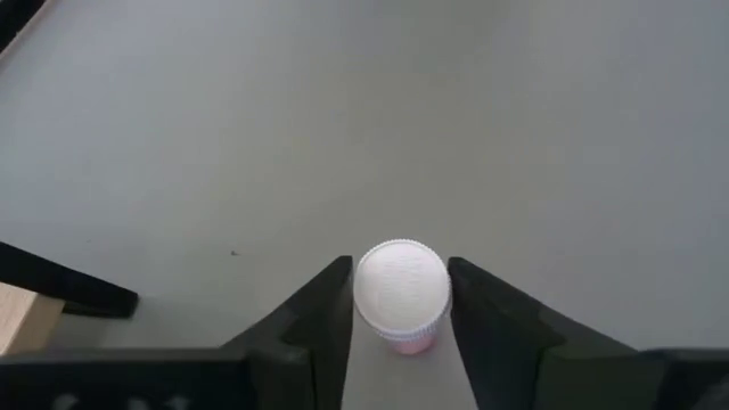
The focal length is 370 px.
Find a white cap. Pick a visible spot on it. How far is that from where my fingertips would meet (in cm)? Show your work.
Where the fingertips would meet: at (401, 272), depth ≈ 11.0 cm
White cap: at (398, 289), depth ≈ 10.0 cm
Forward = object depth - fingertip depth = 10.0 - 11.0 = -1.0 cm
Right of the fingertips ≈ -0.2 cm
Down from the fingertips ≈ 0.3 cm
Distance = √(forward² + right² + down²) = √((-1.0)² + (-0.2)² + 0.3²) = 1.1 cm
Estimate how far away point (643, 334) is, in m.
0.145
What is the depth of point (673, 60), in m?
0.202
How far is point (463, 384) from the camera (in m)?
0.145
